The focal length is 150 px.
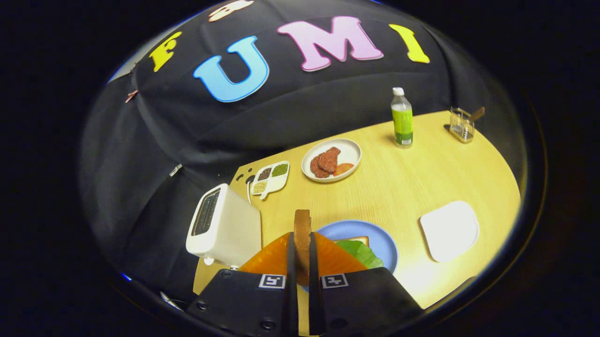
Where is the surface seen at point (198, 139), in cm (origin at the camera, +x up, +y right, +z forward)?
(21.7, -56.8, 66.9)

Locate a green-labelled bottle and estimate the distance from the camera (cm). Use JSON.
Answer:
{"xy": [402, 118], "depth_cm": 33.3}

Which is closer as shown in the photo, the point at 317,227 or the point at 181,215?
the point at 317,227

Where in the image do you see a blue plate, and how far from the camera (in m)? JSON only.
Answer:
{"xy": [375, 234], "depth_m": 0.267}

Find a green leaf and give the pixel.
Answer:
(361, 253)

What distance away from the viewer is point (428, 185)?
0.296m

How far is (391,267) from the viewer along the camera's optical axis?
196 mm

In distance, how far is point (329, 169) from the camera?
0.457 metres

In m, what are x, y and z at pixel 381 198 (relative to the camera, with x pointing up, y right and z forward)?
(-0.066, 0.190, 0.340)

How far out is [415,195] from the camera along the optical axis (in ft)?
0.978

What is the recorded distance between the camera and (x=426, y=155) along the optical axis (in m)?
0.354

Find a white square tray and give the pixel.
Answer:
[449, 230]

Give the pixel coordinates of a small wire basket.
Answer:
[462, 123]

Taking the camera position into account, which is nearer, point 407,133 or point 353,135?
point 407,133

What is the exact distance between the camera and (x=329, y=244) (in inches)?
4.73

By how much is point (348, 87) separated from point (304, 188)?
0.475 metres

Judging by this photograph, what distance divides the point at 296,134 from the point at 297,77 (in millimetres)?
293

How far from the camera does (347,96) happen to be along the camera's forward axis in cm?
52.4

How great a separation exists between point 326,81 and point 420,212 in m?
0.578

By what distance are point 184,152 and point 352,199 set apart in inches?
36.03

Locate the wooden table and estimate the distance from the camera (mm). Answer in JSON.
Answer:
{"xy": [422, 177], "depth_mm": 320}

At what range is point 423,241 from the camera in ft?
0.696

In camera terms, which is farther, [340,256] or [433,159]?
[433,159]
